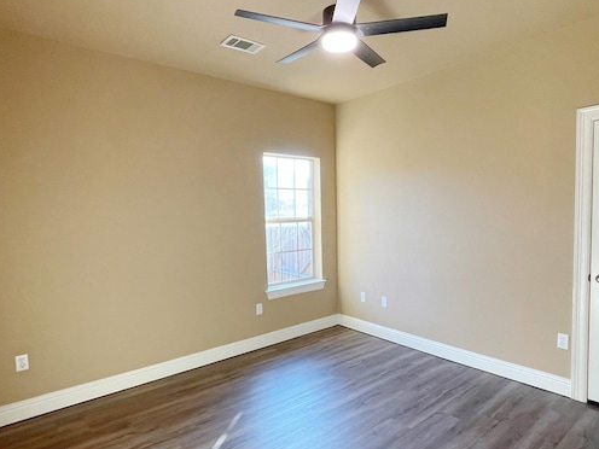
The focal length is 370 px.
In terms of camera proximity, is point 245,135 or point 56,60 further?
point 245,135

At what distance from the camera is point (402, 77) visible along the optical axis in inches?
144

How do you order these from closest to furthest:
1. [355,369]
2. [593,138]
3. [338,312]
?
[593,138] → [355,369] → [338,312]

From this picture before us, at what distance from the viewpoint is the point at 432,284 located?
11.8 ft

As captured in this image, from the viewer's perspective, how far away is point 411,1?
2.34m

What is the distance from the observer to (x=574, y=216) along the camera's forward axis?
8.63 ft

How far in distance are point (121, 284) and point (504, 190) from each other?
330 cm

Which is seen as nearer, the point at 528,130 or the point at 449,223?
the point at 528,130

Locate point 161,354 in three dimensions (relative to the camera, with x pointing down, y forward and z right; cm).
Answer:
(116, 338, -123)

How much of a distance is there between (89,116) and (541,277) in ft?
12.4

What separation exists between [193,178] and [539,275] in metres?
3.09

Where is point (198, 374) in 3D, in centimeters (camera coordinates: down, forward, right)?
(137, 340, -91)

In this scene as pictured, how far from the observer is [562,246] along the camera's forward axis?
2710 millimetres

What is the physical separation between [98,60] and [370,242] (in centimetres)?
306

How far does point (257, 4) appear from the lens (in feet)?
7.91

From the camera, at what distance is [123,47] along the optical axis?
302 cm

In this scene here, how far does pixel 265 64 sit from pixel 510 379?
3.44 metres

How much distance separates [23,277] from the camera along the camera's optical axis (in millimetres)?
2786

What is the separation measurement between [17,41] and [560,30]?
390 cm

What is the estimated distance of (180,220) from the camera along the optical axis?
11.4ft

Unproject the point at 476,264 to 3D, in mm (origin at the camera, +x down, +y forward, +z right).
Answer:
(365, 3250, 1597)

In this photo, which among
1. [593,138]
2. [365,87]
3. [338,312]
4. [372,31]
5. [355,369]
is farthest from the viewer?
[338,312]
